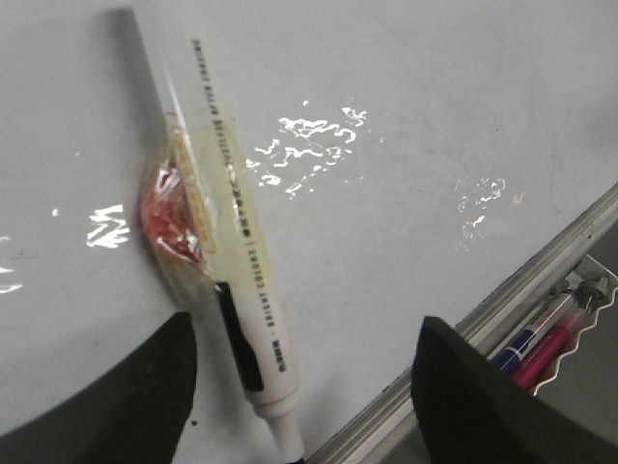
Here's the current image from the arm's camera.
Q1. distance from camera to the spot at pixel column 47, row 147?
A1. About 112 millimetres.

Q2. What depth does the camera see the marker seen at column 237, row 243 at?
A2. About 128 millimetres.

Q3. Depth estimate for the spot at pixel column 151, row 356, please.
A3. About 89 millimetres.

